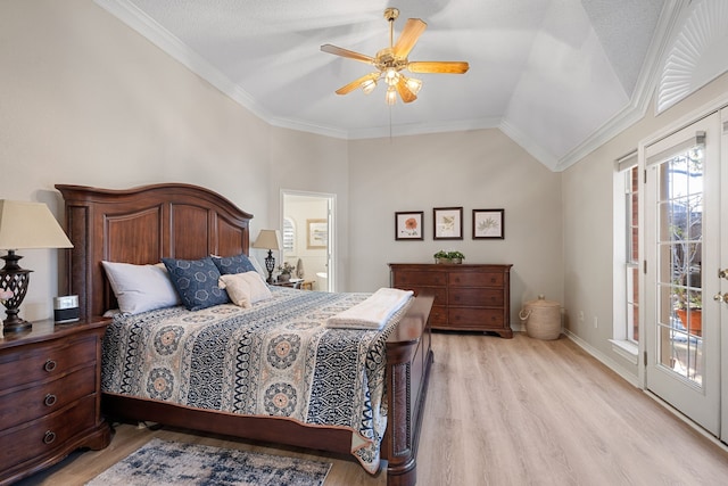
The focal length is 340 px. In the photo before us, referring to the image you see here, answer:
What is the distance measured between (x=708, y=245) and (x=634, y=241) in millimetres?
1354

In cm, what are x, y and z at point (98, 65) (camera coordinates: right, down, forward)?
(-194, -130, 247)

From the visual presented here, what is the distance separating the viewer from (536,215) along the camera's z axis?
15.7 feet

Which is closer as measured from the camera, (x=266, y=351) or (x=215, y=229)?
(x=266, y=351)

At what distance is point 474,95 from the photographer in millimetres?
4117

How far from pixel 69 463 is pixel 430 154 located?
16.1 ft

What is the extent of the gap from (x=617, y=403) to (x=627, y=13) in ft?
9.12

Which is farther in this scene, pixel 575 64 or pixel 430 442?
pixel 575 64

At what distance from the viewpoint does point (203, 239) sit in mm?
3271

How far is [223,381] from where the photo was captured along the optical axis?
186 centimetres

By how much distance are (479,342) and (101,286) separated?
388cm

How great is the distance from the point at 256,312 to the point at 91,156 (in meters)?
1.64

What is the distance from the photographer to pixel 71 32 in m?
2.29

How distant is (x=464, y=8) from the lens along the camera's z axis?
2.59 metres

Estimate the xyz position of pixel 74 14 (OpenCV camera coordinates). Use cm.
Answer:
(-199, -157, 232)

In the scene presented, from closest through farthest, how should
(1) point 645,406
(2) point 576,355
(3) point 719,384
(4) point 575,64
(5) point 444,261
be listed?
(3) point 719,384, (1) point 645,406, (4) point 575,64, (2) point 576,355, (5) point 444,261

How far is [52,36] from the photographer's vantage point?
2.18 m

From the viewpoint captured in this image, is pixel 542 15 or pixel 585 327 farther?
pixel 585 327

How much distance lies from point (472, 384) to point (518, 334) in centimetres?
206

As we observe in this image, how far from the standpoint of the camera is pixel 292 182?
4.87 meters

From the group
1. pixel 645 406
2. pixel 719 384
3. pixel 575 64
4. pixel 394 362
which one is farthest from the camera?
pixel 575 64

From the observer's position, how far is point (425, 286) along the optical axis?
4.66m

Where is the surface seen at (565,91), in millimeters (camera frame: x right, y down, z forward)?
(2000, -1498, 3346)
